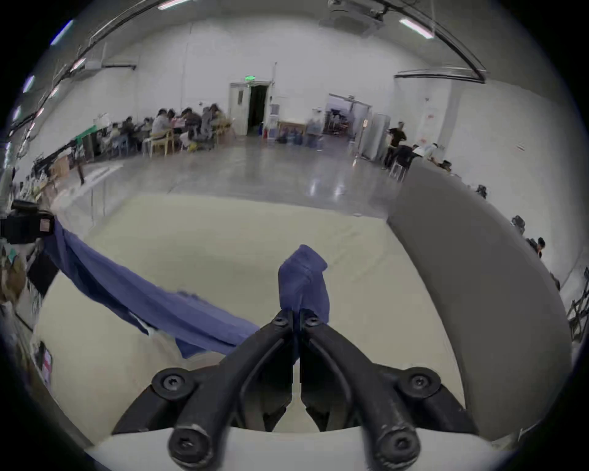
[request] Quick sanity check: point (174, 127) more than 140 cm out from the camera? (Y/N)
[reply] Y
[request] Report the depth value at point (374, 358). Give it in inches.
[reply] Point (374, 358) sits about 16.6 in away.
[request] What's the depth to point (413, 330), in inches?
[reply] It's roughly 19.7 in from the lens.
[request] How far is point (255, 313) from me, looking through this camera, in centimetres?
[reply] Maybe 49.6 cm.
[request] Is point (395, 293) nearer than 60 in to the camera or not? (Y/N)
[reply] Y
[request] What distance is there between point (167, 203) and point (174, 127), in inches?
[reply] Looks like 162.9 in.
